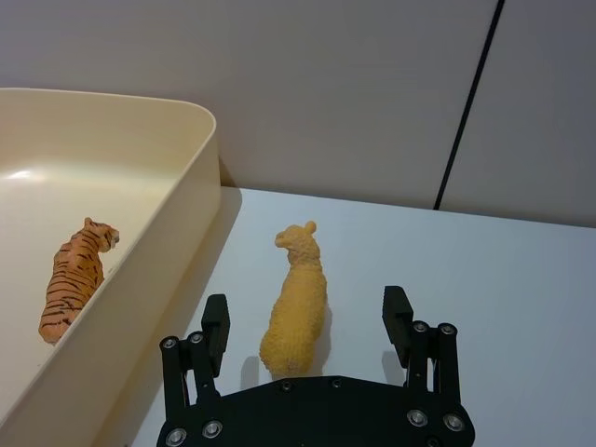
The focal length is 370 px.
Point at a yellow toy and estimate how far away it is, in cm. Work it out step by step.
Location: (293, 280)
Edge pixels: (278, 297), (325, 304)
Span in the image = √((325 - 278)² + (304 - 297)²) = 48 px
Actual span ≈ 2.6 cm
Distance = focal length × actual span / span in the image = 370 × 2.6 / 48 = 20.0 cm
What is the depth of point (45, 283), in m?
0.268
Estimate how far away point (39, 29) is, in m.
0.283
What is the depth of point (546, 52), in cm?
22.7
